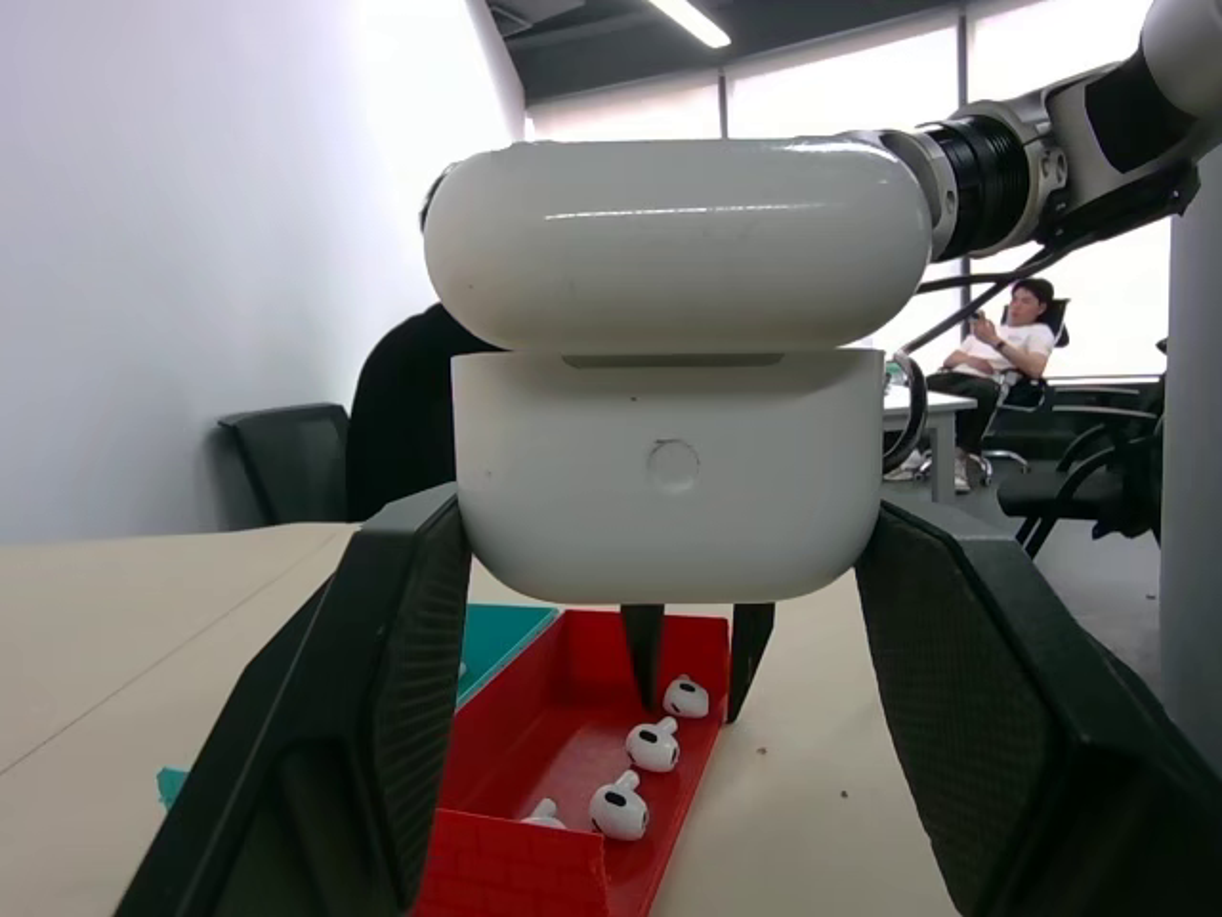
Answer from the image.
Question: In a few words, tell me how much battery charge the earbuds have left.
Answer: Can't tell from the photo.

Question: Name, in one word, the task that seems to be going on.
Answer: Sorting

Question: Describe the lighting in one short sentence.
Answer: Bright light from the large windows leaves the background overexposed.

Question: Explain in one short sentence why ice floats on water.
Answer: Ice is less dense than liquid water.

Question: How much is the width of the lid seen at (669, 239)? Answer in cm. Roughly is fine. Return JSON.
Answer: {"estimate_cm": 2}

